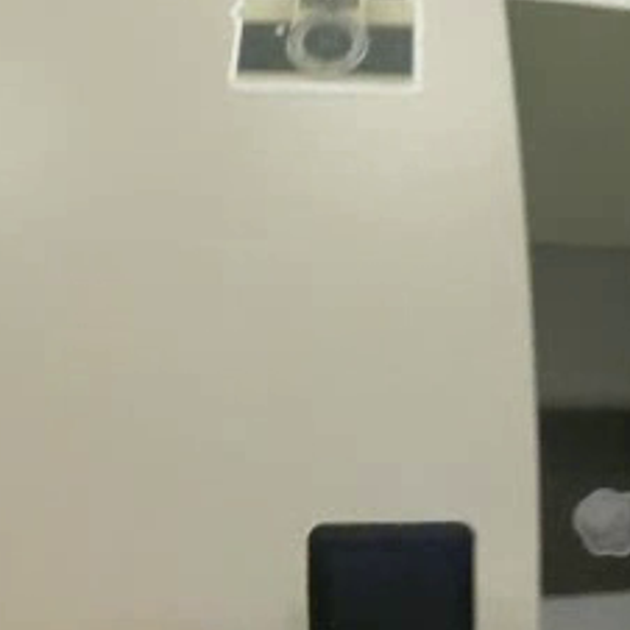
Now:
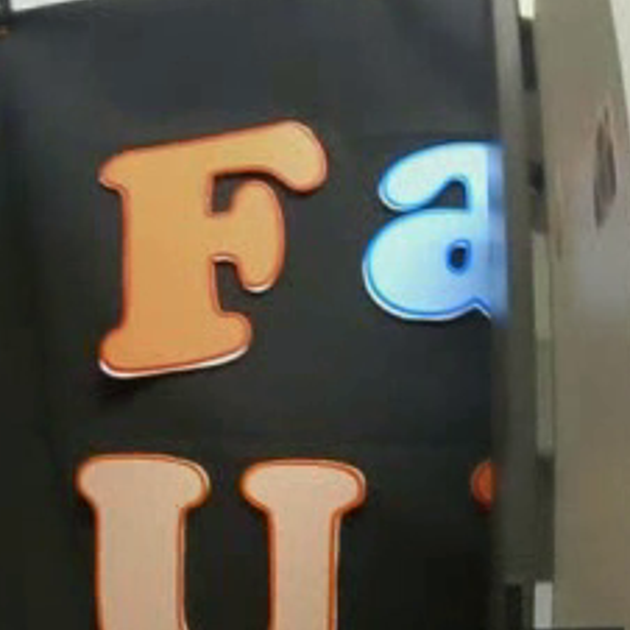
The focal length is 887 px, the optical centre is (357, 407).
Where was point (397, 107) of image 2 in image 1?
hidden
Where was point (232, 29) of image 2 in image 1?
out of view
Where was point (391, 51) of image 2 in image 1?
out of view
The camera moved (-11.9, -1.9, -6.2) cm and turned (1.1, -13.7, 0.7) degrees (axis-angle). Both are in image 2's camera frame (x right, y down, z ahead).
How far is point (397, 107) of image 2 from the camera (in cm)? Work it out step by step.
Same point in image 1: hidden, so can't triangulate
Depth ≈ 69.6 cm
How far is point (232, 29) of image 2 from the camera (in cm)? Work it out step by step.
Same point in image 1: out of view, so can't triangulate
Depth ≈ 74.0 cm
